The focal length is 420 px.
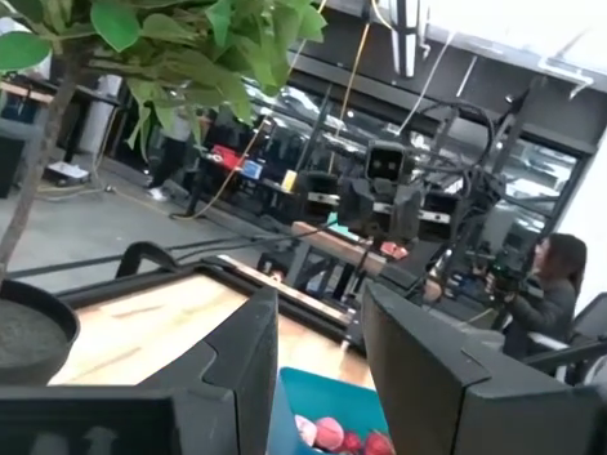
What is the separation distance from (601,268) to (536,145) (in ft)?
4.164

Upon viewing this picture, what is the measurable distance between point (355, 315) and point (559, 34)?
4014mm

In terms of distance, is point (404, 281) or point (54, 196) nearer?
point (404, 281)

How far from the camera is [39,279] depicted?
2.126 meters

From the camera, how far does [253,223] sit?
4.328 metres

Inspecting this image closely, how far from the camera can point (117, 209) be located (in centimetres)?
393.2

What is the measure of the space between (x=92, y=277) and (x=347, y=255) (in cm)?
151.4

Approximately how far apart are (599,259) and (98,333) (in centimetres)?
427.5

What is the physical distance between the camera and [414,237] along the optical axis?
516 mm

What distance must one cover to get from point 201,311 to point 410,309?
1.973ft

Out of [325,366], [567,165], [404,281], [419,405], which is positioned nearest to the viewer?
[419,405]

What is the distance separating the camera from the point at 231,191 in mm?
4337

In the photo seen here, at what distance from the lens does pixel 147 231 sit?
11.947ft

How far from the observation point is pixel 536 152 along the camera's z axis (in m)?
4.122

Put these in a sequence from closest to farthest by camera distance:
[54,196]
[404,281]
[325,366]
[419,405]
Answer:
[419,405] < [325,366] < [404,281] < [54,196]

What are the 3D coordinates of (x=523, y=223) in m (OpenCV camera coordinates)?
(2.113, -0.036, 4.118)

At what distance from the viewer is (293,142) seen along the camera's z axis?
14.828 ft

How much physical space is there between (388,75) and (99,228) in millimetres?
3226

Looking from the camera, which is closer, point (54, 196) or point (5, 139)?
point (5, 139)

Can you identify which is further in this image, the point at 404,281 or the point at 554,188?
the point at 554,188

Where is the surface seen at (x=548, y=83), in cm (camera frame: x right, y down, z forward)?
(232.9, -137.7, 409.5)

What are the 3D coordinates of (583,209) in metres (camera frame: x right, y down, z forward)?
(2.488, -0.160, 3.837)

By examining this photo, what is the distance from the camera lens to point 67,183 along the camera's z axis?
3862 millimetres
